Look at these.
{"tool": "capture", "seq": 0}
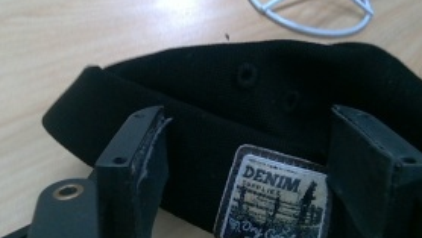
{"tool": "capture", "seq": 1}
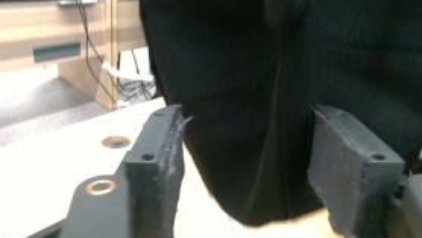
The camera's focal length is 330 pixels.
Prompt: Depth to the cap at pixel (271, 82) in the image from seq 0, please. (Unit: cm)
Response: roughly 11.9 centimetres

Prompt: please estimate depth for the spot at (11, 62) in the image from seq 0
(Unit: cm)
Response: roughly 24.7 centimetres

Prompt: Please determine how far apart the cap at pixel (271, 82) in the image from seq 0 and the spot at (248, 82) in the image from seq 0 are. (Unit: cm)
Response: roughly 0.8 centimetres

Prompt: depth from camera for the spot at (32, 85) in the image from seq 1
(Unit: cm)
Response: roughly 189.8 centimetres

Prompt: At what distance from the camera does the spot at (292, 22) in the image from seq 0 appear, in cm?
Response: roughly 31.2 centimetres

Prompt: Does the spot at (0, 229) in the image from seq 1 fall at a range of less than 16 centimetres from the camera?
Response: no

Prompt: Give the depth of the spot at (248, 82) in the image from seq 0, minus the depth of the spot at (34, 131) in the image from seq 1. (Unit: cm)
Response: -139.5 centimetres

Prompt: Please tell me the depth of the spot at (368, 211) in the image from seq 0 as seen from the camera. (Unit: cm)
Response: roughly 7.9 centimetres

